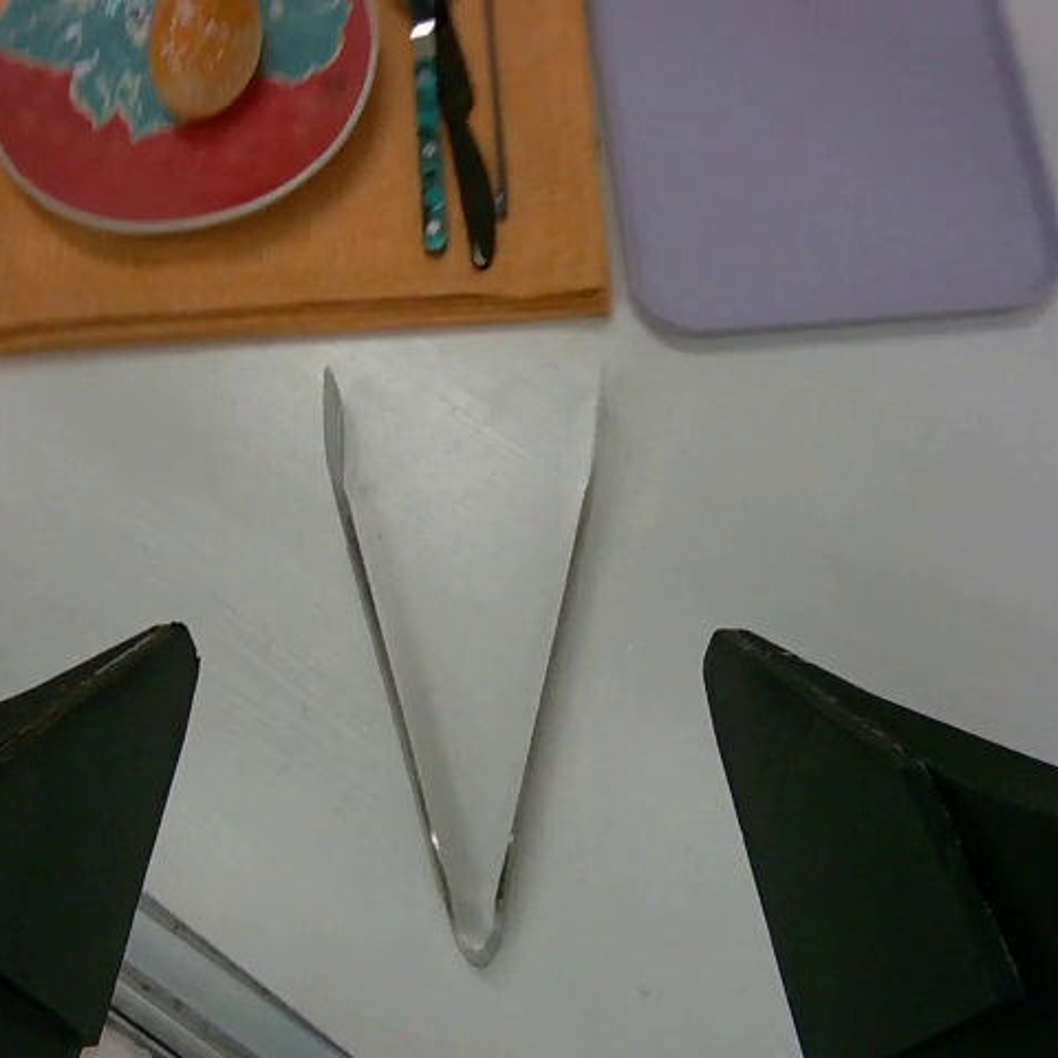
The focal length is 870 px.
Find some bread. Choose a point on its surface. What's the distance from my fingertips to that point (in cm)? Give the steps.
Where the fingertips would meet: at (444, 647), depth ≈ 14.9 cm
Bread: at (206, 49), depth ≈ 41.4 cm
Ahead = object depth − fingertip depth = 41.4 − 14.9 = 26.5 cm
Right of the fingertips ≈ -11.5 cm
Down from the fingertips ≈ -25.0 cm
Total distance = √(ahead² + right² + down²) = √(26.5² + (-11.5)² + (-25.0)²) = 38.2 cm
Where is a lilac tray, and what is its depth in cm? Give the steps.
Pixel: (816, 157)
Edges: (612, 169), (1037, 149)
Apparent span = √((1037 − 612)² + (169 − 149)²) = 425 px
Real span ≈ 21.5 cm
Depth = focal length × real span / apparent span = 870 × 21.5 / 425 = 44.0 cm
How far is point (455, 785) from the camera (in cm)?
38.3
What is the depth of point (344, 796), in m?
0.38
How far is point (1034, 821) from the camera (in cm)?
6.5
